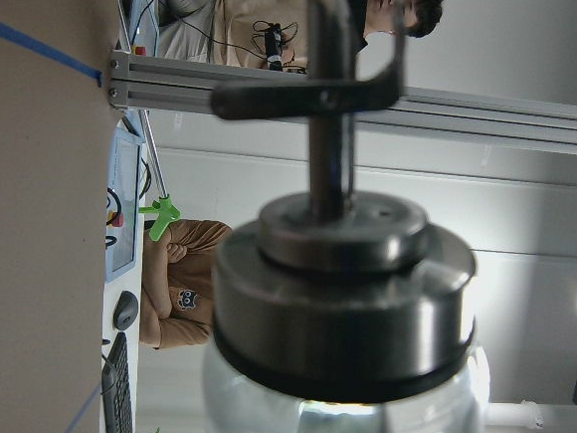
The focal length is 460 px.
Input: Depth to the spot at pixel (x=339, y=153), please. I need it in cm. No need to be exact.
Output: 17 centimetres
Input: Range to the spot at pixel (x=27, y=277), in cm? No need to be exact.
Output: 39 centimetres
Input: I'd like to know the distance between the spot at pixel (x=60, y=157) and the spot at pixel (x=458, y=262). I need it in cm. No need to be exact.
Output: 38 centimetres
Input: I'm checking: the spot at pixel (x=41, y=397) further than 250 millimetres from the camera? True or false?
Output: true
